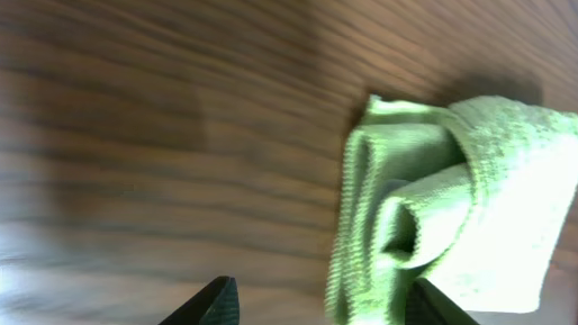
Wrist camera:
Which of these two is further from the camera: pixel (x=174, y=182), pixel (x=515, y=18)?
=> Pixel (x=515, y=18).
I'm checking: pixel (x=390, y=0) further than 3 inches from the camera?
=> Yes.
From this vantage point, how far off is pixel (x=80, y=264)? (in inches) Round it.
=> Around 5 inches.
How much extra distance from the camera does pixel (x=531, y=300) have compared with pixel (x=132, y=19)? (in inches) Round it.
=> Pixel (x=531, y=300) is farther by 4 inches.
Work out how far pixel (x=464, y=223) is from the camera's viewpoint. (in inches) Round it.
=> Close to 6 inches.
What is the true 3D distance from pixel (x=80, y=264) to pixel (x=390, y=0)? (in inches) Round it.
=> ~6 inches
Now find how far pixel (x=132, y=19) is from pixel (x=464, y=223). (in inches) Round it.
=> That's roughly 6 inches.
